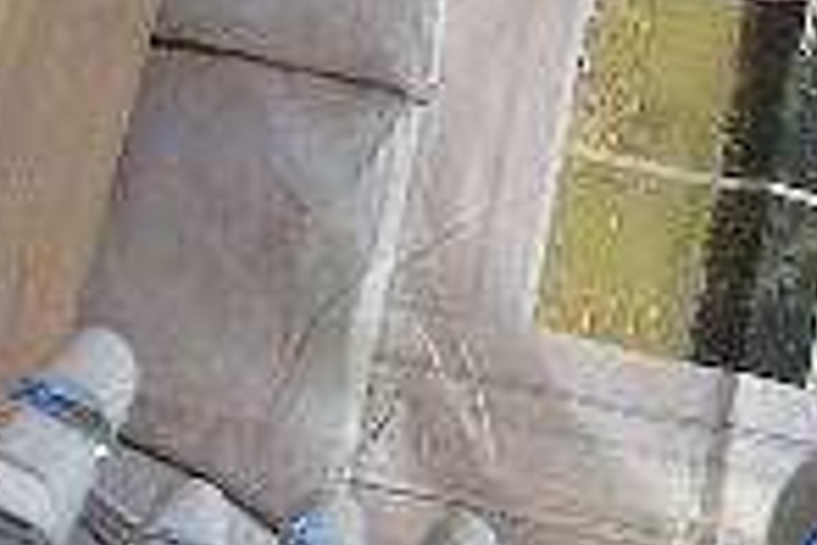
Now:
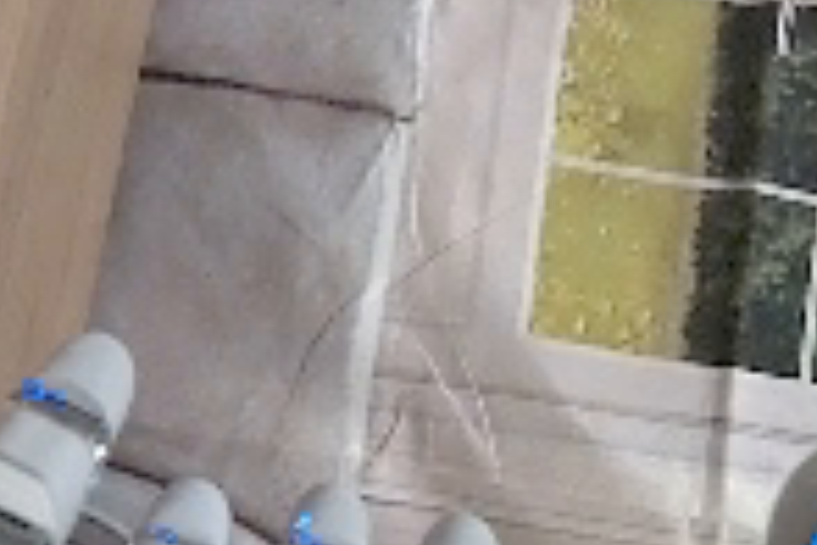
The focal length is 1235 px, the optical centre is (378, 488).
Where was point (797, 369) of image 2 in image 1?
[806, 377]
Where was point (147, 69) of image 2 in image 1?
[158, 36]
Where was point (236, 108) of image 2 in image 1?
[246, 80]
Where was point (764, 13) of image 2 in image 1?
[791, 11]
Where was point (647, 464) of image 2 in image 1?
[645, 464]
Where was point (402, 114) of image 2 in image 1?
[416, 95]
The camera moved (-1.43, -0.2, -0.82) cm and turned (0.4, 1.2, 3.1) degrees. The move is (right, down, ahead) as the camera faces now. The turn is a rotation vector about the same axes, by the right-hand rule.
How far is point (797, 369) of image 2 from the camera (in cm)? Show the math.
Same point in image 1: (806, 377)
Lens distortion: small, but non-square pixels can throw off triangulation
Depth by eye ≈ 54.7 cm
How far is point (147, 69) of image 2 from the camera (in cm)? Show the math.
Same point in image 1: (158, 36)
Lens distortion: small, but non-square pixels can throw off triangulation
Depth by eye ≈ 54.4 cm
